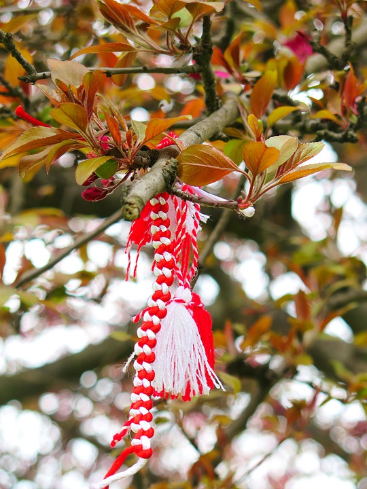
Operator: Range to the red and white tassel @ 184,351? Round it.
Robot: approximately 35 cm
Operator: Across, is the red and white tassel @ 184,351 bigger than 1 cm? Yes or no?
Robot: yes
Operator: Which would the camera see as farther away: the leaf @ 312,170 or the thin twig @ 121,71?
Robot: the thin twig
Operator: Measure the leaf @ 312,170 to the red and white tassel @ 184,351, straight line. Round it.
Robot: approximately 10 cm
